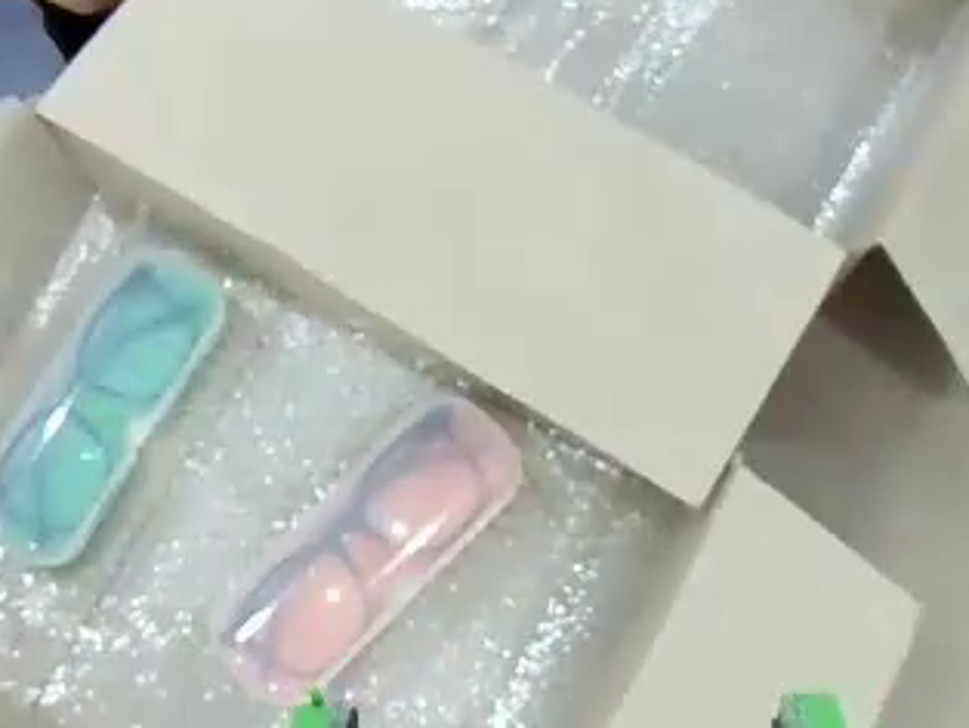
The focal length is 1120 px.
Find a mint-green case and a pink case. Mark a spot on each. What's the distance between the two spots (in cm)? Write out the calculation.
Mint-green case: at (103, 411), depth ≈ 52.9 cm
Pink case: at (378, 538), depth ≈ 52.3 cm
Offset in the image plane ≈ 15.2 cm
Depth offset = 52.9 - 52.3 = 0.6 cm
Straight-line distance = sqrt(offset in the image plane^2 + depth offset^2) = sqrt(15.2^2 + 0.6^2) = 15.2 cm
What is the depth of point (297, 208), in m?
0.493
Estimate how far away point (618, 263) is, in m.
0.471
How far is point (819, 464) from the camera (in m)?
0.537
